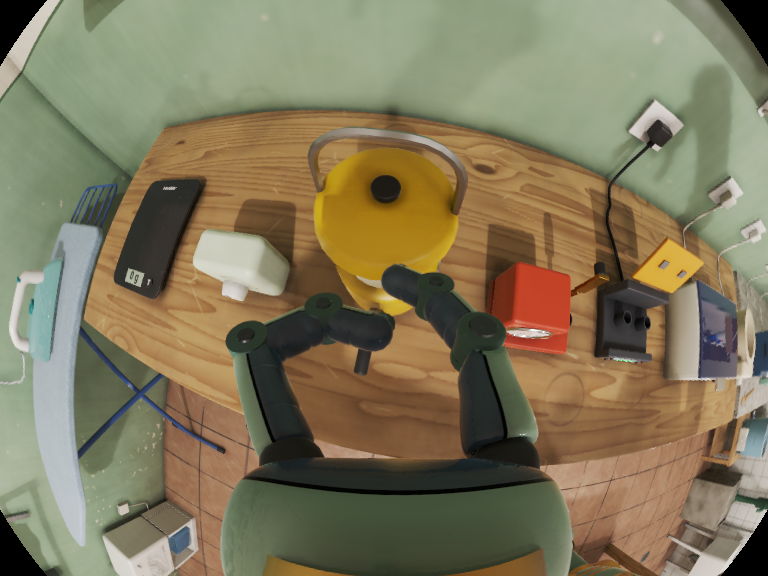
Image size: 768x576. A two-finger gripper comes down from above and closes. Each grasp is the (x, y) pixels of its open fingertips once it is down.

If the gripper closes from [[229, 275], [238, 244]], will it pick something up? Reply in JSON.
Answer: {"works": false, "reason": "too_narrow"}

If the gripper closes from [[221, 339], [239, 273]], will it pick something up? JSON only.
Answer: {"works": false, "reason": "finger_hits_object"}

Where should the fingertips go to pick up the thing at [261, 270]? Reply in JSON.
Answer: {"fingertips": [[229, 293], [249, 230]]}

